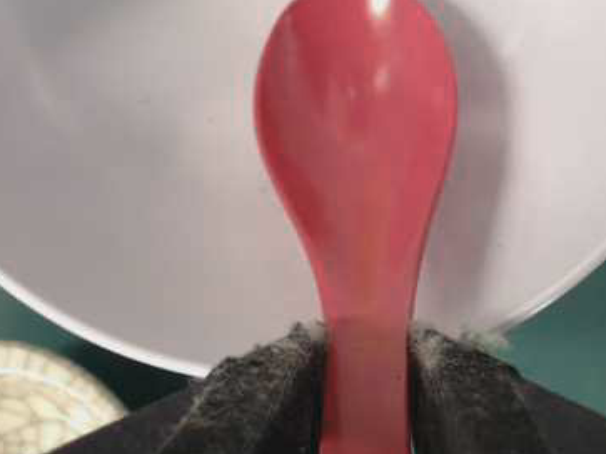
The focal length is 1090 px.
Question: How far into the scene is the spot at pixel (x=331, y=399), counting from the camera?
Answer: roughly 158 mm

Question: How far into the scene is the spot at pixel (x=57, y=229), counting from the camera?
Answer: roughly 188 mm

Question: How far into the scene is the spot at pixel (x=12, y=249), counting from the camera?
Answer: roughly 182 mm

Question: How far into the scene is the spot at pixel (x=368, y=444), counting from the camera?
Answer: roughly 153 mm

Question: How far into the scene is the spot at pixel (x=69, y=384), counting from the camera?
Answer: roughly 225 mm

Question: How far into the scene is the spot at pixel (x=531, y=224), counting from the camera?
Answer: roughly 173 mm

